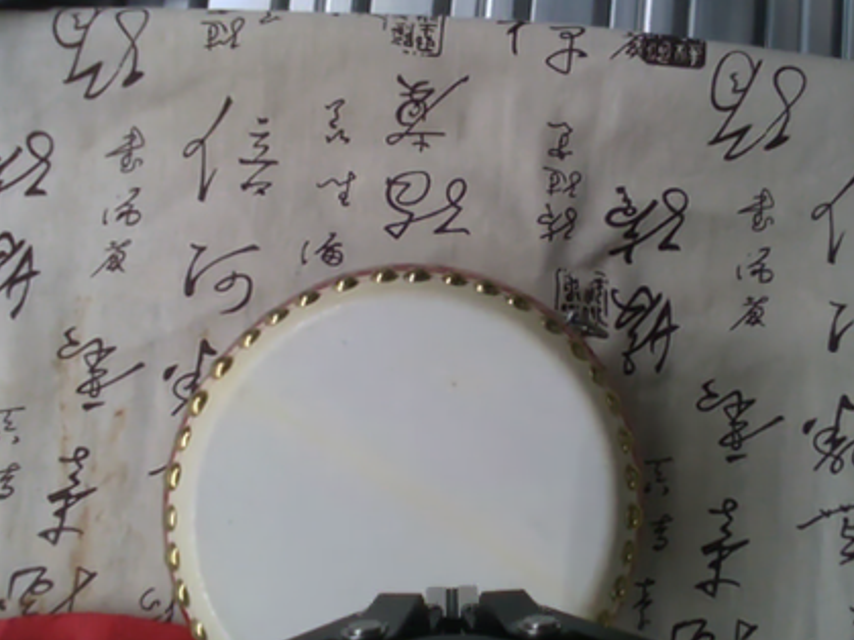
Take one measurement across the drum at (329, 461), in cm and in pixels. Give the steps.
True size: about 15.5 cm
Edge pixels: (165, 479), (627, 430)
Apparent size = sqrt((627 - 165)^2 + (479 - 430)^2) = 465 px
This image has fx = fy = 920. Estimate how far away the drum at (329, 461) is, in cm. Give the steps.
Depth = focal length * true size / apparent size = 920 * 15.5 / 465 = 30.7 cm
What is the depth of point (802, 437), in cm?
41.8
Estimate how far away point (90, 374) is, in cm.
41.4
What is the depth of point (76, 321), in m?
0.416
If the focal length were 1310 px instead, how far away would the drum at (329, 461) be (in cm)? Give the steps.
Depth = focal length * true size / apparent size = 1310 * 15.5 / 465 = 43.7 cm
